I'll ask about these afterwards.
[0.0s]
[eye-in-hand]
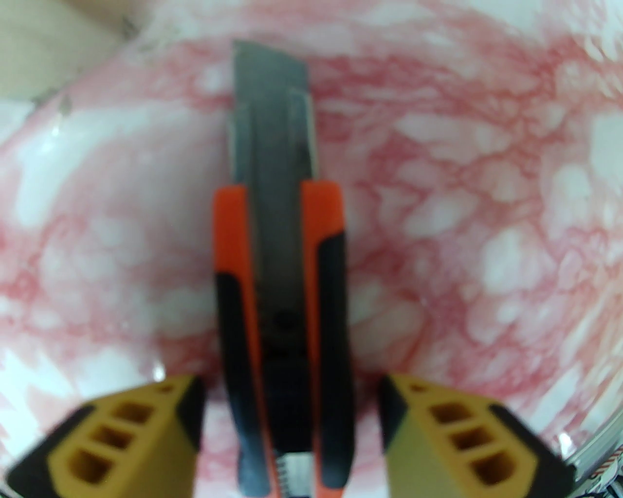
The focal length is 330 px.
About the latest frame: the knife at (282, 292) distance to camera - 0.08 m
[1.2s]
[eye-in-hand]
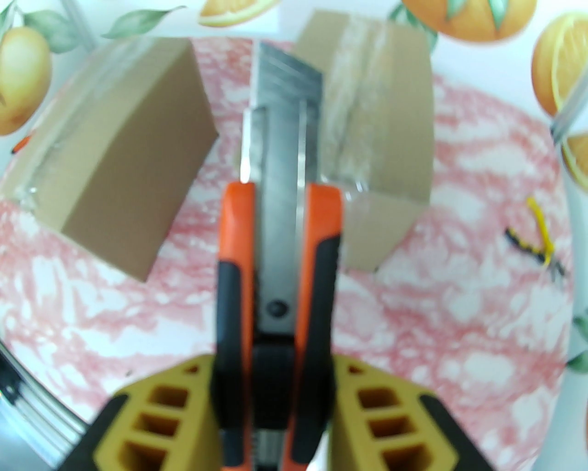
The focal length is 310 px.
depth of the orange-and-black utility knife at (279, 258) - 0.08 m
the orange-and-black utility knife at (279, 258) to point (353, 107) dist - 0.17 m
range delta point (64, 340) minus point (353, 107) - 0.10 m
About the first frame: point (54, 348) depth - 0.09 m
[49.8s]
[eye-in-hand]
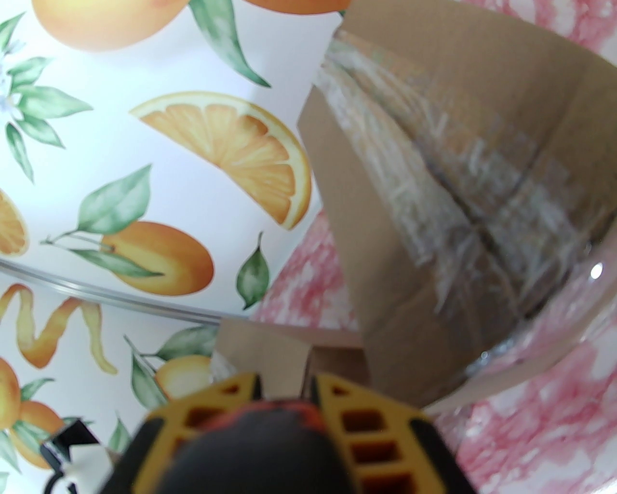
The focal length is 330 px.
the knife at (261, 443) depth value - 0.05 m
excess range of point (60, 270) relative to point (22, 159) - 0.25 m
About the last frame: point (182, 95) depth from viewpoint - 0.42 m
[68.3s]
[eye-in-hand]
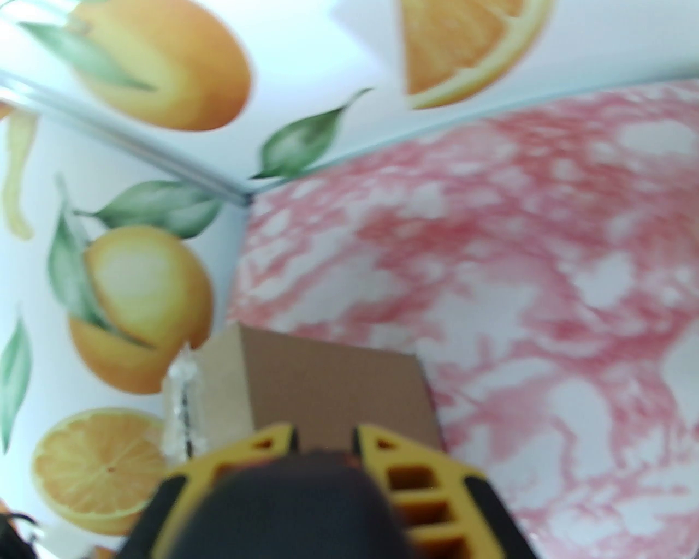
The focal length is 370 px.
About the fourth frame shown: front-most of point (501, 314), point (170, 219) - point (501, 314)
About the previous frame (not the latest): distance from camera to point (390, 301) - 0.11 m
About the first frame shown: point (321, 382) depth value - 0.07 m
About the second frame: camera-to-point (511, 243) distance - 0.32 m
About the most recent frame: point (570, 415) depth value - 0.19 m
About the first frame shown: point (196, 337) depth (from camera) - 0.09 m
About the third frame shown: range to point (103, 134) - 0.44 m
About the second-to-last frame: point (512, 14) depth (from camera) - 0.20 m
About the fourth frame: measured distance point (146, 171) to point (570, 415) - 0.65 m
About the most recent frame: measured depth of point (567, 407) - 0.19 m
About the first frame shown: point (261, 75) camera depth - 0.07 m
